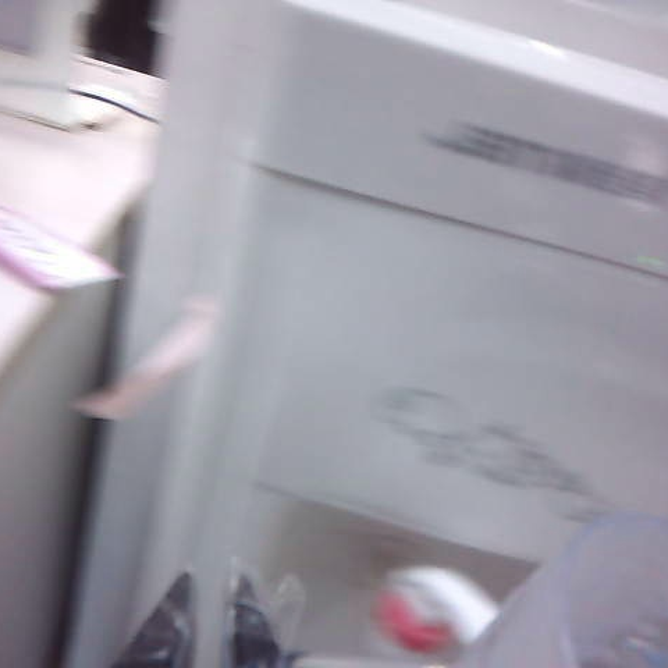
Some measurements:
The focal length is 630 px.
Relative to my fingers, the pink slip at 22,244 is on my left.
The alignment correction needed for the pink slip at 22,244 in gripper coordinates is 0.169m left and 0.081m down.
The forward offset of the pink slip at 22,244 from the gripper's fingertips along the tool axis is 0.357m.
